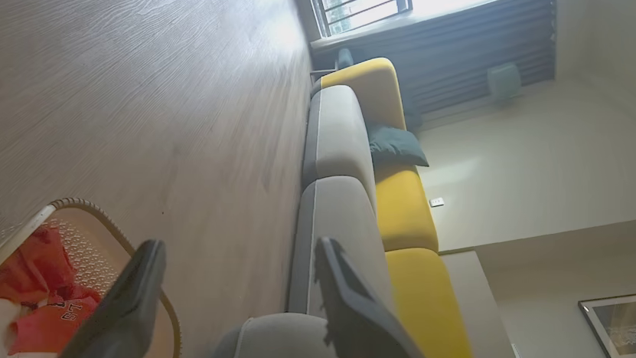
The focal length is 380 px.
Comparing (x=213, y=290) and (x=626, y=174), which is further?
(x=626, y=174)

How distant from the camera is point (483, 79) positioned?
3.89 m

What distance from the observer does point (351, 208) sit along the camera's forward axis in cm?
173.9

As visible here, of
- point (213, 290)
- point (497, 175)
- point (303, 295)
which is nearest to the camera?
point (213, 290)

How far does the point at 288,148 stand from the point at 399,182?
1.01m

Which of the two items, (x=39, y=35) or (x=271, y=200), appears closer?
(x=39, y=35)

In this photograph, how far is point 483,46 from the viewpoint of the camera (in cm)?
372.4

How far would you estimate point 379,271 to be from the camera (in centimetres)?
154.5

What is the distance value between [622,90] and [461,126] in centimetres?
128.2

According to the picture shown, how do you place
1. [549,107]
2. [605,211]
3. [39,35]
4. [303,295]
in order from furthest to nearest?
[549,107], [605,211], [303,295], [39,35]

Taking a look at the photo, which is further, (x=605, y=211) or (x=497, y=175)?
(x=497, y=175)

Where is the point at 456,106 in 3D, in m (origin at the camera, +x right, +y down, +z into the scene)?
(1.329, -0.698, 4.019)

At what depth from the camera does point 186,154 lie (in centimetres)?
96.7

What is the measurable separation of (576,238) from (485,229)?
51.4 centimetres

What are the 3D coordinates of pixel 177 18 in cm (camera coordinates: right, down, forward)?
(-42.4, -48.7, 110.4)

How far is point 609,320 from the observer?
2.40 meters

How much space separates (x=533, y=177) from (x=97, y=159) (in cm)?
303.8

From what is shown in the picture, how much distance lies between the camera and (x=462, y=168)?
3257mm

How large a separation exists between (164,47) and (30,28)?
443 mm

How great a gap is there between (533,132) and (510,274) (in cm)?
131.3

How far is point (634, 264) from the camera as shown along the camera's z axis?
105.02 inches

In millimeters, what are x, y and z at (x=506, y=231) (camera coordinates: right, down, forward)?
(1196, 343, 2632)

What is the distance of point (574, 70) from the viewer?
392.4 centimetres
